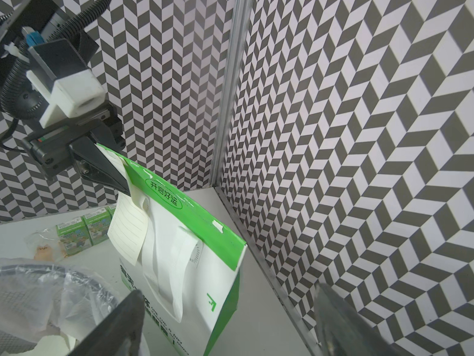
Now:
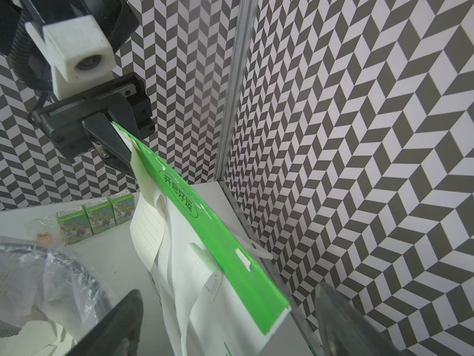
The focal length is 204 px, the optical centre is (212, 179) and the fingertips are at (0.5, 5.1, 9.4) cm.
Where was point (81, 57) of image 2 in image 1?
[84, 101]
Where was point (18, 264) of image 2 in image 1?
[37, 284]
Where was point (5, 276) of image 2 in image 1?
[23, 295]
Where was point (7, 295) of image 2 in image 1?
[23, 313]
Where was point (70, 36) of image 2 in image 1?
[76, 86]
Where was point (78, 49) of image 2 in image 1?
[82, 95]
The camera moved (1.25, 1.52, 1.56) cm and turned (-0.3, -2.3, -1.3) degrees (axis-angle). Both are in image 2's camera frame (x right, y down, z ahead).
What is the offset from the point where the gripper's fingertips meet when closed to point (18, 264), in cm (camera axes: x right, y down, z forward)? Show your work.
Match in image 1: (37, 284)
Lens distortion: small
With the camera's turn undone = (37, 284) rotated by (0.3, 2.3, 1.3) degrees = (49, 275)
Parallax in x = 49 - 18 = 31 px
Pixels from centre = 49 - 212 = -163 px
Depth = (focal length × move right - pixels from centre × move ahead) / parallax = (204 × 1.25 - (-163) × 1.56) / 31 = (255 - (-254.28)) / 31 = 509.28 / 31 = 16.4 cm
Right of the camera ≈ -15.7 cm
Down from the camera ≈ 6.3 cm
Offset = (right, down, depth) - fingertips = (-15.7, 6.3, 16.4) - (0.5, 5.1, 9.4) = (-16.2, 1.2, 7.0) cm
Is that point where the fingertips would close? no
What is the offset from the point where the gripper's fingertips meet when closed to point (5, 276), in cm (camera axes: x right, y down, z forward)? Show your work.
Match in image 1: (23, 295)
Lens distortion: small
With the camera's turn undone = (23, 295) rotated by (0.3, 2.3, 1.3) degrees = (36, 285)
Parallax in x = 36 - 5 = 31 px
Pixels from centre = 36 - 212 = -176 px
Depth = (focal length × move right - pixels from centre × move ahead) / parallax = (204 × 1.25 - (-176) × 1.56) / 31 = (255 - (-274.56)) / 31 = 529.56 / 31 = 17.1 cm
Right of the camera ≈ -17.4 cm
Down from the camera ≈ 7.5 cm
Offset = (right, down, depth) - fingertips = (-17.4, 7.5, 17.1) - (0.5, 5.1, 9.4) = (-17.9, 2.4, 7.7) cm
Is that point where the fingertips would close? no
